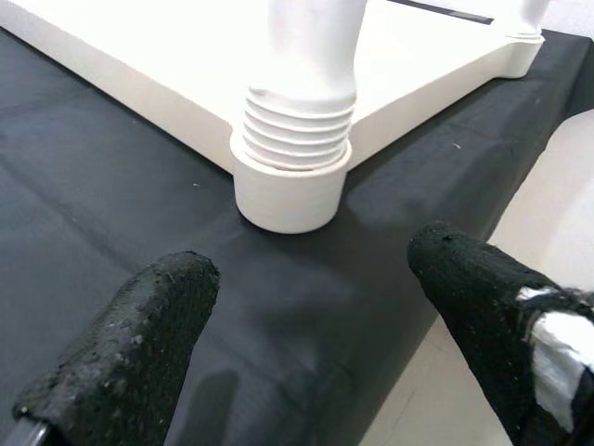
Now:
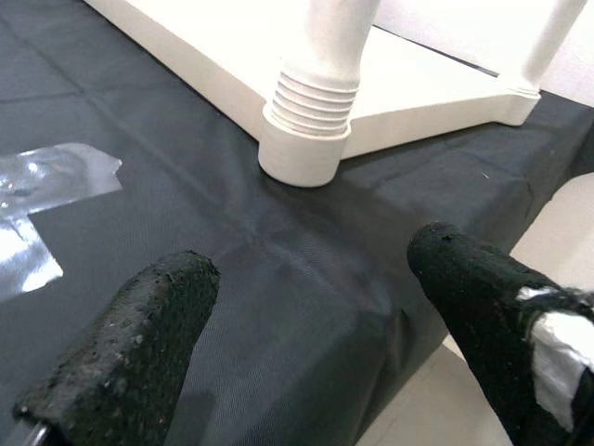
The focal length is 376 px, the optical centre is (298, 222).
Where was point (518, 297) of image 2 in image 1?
on the gripper
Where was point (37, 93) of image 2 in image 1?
out of view
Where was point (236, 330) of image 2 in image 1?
hidden
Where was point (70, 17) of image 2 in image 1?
out of view
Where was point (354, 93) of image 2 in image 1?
moved
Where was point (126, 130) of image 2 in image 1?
[30, 169]
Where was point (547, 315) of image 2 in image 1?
on the gripper
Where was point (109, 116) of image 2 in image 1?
[10, 155]
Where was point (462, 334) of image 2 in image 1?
on the gripper
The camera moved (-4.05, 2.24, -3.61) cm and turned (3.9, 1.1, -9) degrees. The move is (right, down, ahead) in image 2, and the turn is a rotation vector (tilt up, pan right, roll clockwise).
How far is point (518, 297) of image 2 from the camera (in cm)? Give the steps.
Same point in image 1: it moves with the camera, so can't triangulate
Depth by eye ≈ 6.7 cm
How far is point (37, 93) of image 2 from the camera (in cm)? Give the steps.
Same point in image 1: out of view, so can't triangulate
Depth by eye ≈ 27.9 cm
